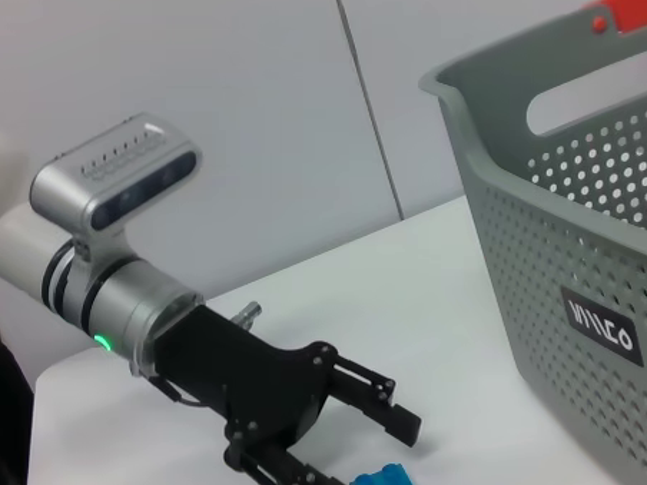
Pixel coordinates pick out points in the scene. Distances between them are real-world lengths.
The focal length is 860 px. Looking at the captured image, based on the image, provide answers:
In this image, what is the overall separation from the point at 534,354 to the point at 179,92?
45.2 centimetres

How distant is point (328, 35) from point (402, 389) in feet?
1.24

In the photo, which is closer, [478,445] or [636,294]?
[636,294]

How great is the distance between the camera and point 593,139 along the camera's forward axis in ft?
1.78

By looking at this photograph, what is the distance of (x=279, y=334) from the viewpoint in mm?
719

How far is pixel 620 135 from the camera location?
1.796 feet

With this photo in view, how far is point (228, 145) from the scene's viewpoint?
2.691 ft

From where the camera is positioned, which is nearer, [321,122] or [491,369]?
[491,369]

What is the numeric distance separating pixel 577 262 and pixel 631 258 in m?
0.05

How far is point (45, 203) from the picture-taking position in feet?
1.51

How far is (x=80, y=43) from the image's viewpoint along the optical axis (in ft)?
2.51

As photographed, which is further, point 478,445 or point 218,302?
point 218,302

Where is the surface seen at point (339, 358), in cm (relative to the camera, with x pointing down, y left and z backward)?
(6.8, -1.0, -50.3)

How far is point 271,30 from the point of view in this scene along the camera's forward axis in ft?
2.63

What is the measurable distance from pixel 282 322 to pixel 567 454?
0.32m

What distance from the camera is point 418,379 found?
1.914 ft

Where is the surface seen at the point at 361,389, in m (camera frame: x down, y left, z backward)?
(0.085, -0.022, -0.495)

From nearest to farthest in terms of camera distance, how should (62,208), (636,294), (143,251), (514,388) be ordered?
(636,294), (62,208), (514,388), (143,251)

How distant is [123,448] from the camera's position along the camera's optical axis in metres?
0.63

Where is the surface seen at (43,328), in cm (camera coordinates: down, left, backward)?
(8.2, 26.7, -82.6)

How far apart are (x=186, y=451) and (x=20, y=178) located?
0.703ft

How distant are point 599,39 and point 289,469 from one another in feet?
1.02

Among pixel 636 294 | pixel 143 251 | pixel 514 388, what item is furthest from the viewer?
pixel 143 251
